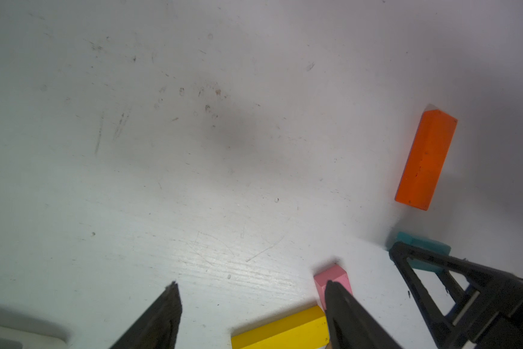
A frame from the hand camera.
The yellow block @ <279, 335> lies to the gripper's right.
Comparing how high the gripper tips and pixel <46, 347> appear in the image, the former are higher.
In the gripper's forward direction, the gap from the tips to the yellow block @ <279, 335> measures 1.6 in.
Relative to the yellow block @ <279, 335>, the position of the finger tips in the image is higher.
